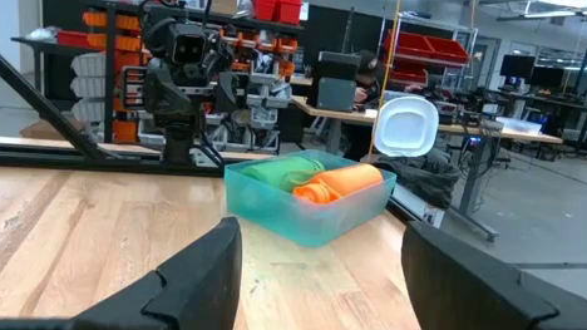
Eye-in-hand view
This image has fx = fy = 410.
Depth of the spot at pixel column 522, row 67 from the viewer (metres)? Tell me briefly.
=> That's 5.05 meters.
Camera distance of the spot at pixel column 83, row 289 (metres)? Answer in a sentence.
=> The spot at pixel column 83, row 289 sits about 0.38 meters away.
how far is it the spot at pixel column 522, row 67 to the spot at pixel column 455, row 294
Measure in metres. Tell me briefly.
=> 5.84 meters or so.
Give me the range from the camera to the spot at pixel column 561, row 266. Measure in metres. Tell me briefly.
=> That's 2.60 meters.
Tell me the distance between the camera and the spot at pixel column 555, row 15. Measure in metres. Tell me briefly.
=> I'd estimate 5.15 meters.
